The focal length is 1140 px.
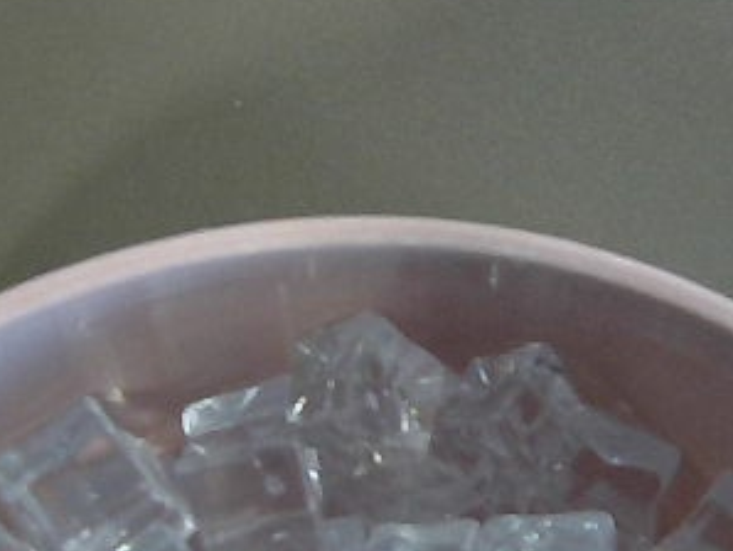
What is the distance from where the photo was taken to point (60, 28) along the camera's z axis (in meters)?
0.23

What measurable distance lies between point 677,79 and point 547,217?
39 mm

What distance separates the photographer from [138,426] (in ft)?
0.61

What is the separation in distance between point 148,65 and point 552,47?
81mm

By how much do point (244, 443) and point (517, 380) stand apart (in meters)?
0.04

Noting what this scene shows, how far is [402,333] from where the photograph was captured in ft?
0.58

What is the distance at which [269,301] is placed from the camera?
0.16 metres

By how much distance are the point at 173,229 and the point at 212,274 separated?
95mm

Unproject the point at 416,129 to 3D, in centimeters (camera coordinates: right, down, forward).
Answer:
(1.0, -2.9, 23.2)

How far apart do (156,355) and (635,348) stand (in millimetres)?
69

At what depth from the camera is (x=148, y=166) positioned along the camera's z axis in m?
0.23

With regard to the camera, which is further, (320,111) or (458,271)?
(320,111)

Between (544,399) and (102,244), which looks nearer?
(544,399)

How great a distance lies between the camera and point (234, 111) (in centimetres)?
23.3

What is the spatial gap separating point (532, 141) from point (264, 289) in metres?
0.10

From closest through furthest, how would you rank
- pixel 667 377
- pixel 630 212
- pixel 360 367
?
pixel 667 377, pixel 360 367, pixel 630 212

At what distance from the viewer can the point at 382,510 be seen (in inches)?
7.13

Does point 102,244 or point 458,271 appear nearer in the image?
point 458,271

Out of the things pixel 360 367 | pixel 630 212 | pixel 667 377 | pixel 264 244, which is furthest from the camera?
pixel 630 212

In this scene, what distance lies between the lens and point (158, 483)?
182 millimetres

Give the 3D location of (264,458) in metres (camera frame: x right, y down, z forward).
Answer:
(-0.016, 0.030, 0.184)

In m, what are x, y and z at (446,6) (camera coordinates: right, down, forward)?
(0.016, -0.054, 0.233)

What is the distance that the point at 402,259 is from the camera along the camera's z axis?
13.8cm
